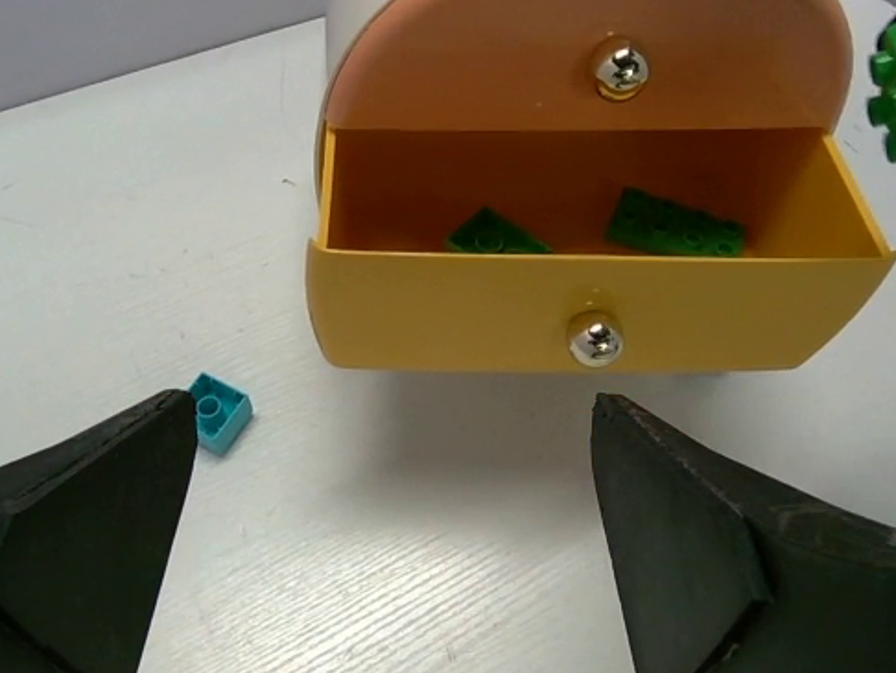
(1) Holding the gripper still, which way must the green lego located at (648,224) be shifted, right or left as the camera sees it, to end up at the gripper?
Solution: Left
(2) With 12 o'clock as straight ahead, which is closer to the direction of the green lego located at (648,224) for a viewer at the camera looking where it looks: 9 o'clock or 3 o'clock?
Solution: 3 o'clock
